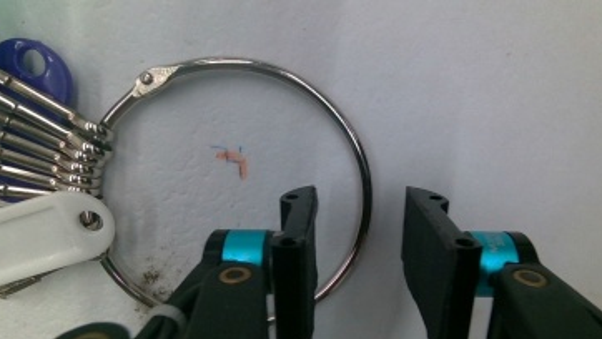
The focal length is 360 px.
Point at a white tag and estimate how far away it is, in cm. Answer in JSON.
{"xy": [34, 238], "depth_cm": 10.4}
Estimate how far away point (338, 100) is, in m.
0.10
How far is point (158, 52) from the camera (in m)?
0.10
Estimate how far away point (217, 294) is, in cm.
6.2
